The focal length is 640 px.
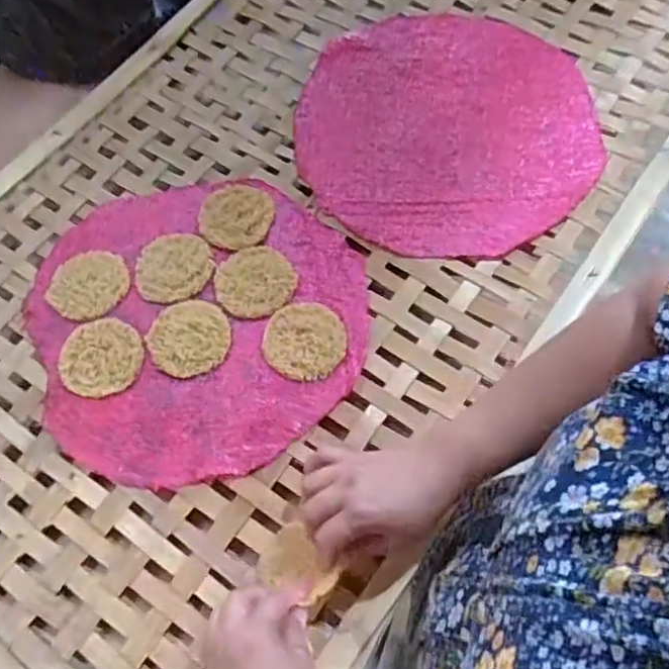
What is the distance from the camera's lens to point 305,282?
2.142ft

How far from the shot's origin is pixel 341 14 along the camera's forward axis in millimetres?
824

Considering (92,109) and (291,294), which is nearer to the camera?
(291,294)

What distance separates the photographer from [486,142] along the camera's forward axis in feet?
2.368

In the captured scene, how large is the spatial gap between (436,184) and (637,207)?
0.205 meters

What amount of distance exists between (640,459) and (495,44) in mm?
614

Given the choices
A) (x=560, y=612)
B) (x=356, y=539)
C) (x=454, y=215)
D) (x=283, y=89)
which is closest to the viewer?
(x=560, y=612)

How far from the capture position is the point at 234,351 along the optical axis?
623 millimetres

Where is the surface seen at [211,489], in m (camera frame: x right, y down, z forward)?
(-0.108, 0.137, 0.570)

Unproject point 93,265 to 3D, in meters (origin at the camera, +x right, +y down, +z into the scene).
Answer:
(-0.250, -0.072, 0.673)

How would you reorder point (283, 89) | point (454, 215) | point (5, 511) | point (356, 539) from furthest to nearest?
1. point (283, 89)
2. point (454, 215)
3. point (5, 511)
4. point (356, 539)

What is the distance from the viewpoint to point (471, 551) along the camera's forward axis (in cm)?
43.9

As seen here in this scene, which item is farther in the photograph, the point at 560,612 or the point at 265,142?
the point at 265,142

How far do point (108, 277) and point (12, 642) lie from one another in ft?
1.115

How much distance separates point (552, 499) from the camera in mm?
318

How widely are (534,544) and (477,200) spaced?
1.466ft

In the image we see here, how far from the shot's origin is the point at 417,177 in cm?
70.6

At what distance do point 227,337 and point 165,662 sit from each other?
28.5 centimetres

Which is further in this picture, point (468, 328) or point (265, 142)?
point (265, 142)

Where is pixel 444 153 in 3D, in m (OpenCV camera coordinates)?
(0.123, -0.203, 0.719)

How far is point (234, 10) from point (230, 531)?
65.4 cm

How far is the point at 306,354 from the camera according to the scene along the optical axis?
24.13 inches

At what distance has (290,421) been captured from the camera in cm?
58.9
